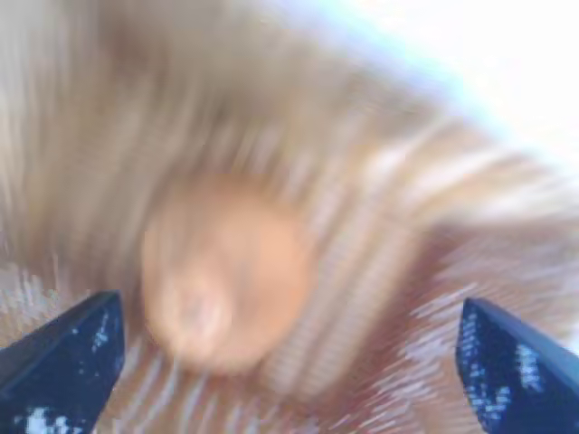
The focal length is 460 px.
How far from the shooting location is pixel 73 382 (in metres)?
0.10

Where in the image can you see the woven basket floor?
[407, 227]

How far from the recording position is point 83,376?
10.0 cm

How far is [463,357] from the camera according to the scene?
0.397ft

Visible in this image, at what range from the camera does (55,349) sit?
8.9cm

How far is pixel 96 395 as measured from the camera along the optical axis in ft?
0.35

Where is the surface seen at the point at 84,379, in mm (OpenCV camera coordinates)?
(-45, 37, 101)

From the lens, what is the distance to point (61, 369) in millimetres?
91

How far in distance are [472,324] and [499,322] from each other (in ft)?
0.04

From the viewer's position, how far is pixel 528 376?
0.301 ft

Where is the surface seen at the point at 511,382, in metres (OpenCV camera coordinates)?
(0.046, 0.037, 0.098)

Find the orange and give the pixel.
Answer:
[227, 272]

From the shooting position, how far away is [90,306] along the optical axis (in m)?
0.11
